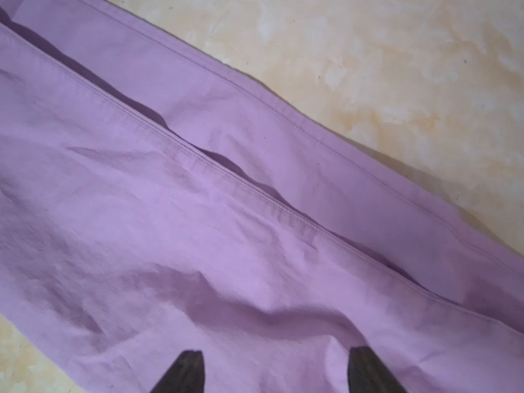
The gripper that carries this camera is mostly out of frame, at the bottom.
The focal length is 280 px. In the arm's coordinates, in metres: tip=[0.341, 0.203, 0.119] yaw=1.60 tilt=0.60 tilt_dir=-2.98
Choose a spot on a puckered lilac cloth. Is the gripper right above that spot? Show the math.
Puckered lilac cloth: pixel (158, 218)
Spot straight below the gripper: (285, 310)
Offset right in the image ≈ -0.094 m
Offset up in the image ≈ 0.061 m
Image right, in the arm's axes = (cos(yaw), sin(yaw)) = (cos(1.60), sin(1.60)) = (-0.029, 1.000)
Image up, in the arm's axes = (-sin(yaw), cos(yaw)) = (-1.000, -0.029)
Move = offset right * image right + offset up * image up = -0.094 * (-0.029, 1.000) + 0.061 * (-1.000, -0.029) = (-0.058, -0.096) m
Goal = tip + move = (0.341, 0.203) + (-0.058, -0.096) = (0.283, 0.107) m
Length of the move = sqrt((-0.058)^2 + (-0.096)^2) = 0.112 m
Lined up (within 0.02 m)? 0.112 >= 0.02, so no
